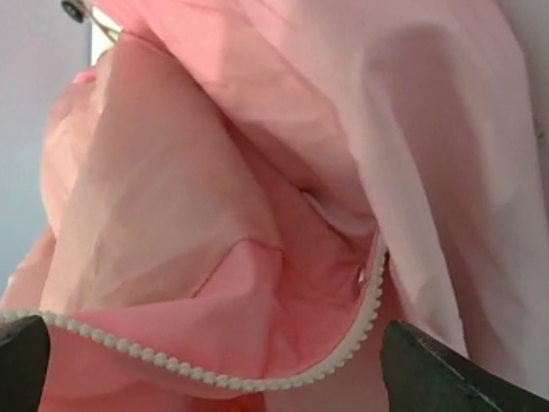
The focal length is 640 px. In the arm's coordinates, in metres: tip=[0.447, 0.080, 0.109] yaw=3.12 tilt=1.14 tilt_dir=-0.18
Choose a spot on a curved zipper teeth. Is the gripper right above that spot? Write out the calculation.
Curved zipper teeth: at (325, 364)
Going straight down, the gripper lands at: (449, 251)
Error right in the picture ≈ -0.002 m
Error up in the picture ≈ -0.032 m
Picture right, in the arm's axes = (cos(yaw), sin(yaw)) = (cos(3.12), sin(3.12)) = (-1.000, 0.022)
Picture up, in the arm's axes = (-sin(yaw), cos(yaw)) = (-0.022, -1.000)
Move = error right × picture right + error up × picture up = -0.002 × (-1.000, 0.022) + (-0.032) × (-0.022, -1.000) = (0.003, 0.032) m
New position = tip + move = (0.447, 0.080) + (0.003, 0.032) = (0.450, 0.112) m
Distance to move = √(0.003² + 0.032²) = 0.032 m
Lined up (within 0.02 m)? 0.032 ≥ 0.02, so no
